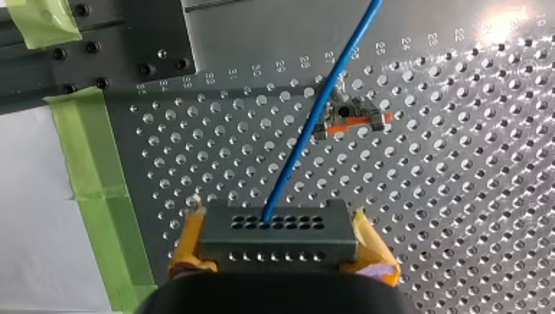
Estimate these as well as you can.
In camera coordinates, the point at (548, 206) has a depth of 0.371 m.
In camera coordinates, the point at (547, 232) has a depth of 0.377 m.
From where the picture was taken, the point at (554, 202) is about 0.370 m away.
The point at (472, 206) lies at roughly 0.378 m from the camera.
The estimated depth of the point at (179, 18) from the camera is 0.347 m.
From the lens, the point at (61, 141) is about 0.386 m away.
